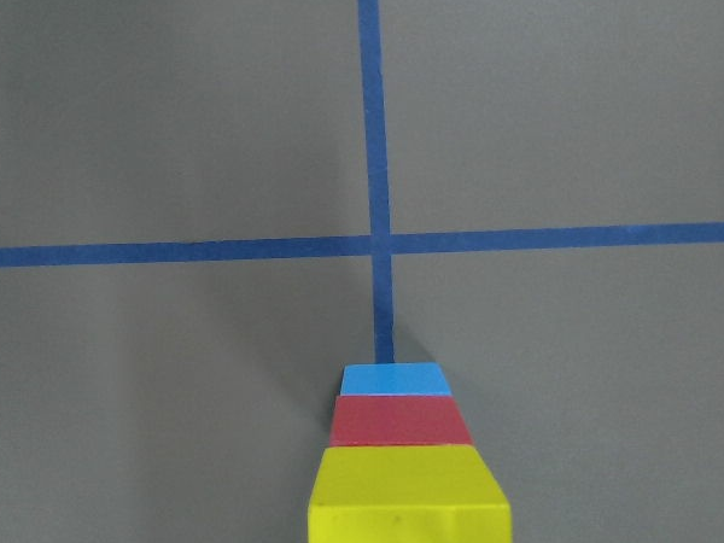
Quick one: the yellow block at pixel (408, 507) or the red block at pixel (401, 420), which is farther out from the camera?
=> The red block.
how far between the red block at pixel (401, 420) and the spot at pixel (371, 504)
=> 7.5 centimeters.
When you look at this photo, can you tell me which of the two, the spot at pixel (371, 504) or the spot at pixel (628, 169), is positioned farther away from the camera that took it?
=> The spot at pixel (628, 169).
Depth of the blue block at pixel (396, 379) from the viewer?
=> 26.1 centimeters.
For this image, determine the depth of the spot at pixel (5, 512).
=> 30.1 centimeters.
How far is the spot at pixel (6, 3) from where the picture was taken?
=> 27.4 centimeters.
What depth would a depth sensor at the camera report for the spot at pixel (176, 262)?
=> 28.5 centimeters.
